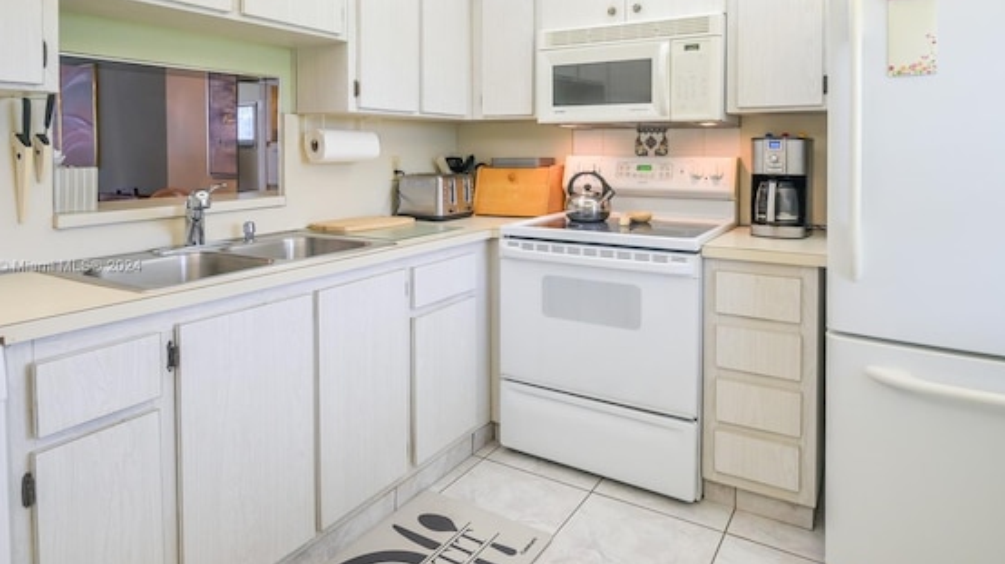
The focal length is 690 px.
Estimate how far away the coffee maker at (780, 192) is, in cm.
251.0
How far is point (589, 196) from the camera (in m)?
2.963
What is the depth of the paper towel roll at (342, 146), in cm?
270.3
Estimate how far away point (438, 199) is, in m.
3.133
